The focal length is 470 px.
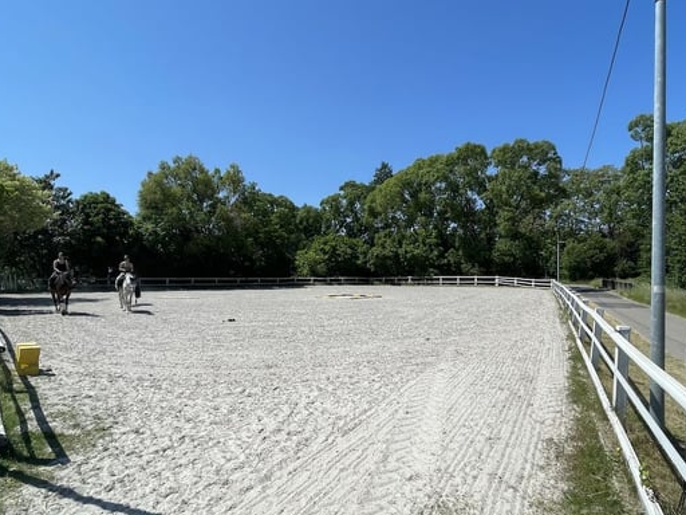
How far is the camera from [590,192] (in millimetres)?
50227

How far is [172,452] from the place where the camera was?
14.3 ft

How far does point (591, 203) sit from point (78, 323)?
49896mm

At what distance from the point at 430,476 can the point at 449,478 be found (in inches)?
6.0

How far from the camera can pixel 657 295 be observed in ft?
15.7

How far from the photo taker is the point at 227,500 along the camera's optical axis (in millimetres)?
3453

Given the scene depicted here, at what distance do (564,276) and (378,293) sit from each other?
27.2 meters

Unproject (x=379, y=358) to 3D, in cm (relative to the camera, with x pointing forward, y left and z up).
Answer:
(858, -70, -188)

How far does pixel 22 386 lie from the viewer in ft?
21.0

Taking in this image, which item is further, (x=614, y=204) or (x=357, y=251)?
(x=357, y=251)

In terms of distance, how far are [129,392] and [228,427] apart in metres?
2.04

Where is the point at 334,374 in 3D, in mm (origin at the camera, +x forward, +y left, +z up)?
(7320, 118, -1847)

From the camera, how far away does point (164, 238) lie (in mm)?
43440

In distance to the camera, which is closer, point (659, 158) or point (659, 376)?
point (659, 376)

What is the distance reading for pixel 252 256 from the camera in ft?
156

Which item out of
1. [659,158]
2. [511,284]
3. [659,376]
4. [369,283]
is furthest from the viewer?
[369,283]

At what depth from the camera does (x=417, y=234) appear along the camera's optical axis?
48.9 m

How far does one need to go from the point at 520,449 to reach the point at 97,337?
981cm

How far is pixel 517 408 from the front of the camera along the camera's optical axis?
557cm

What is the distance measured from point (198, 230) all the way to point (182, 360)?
128ft

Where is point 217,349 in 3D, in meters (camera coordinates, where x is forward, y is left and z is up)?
(9.52, 2.48, -1.86)

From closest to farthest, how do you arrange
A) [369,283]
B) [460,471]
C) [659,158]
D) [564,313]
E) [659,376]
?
1. [659,376]
2. [460,471]
3. [659,158]
4. [564,313]
5. [369,283]

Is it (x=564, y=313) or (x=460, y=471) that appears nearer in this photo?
(x=460, y=471)
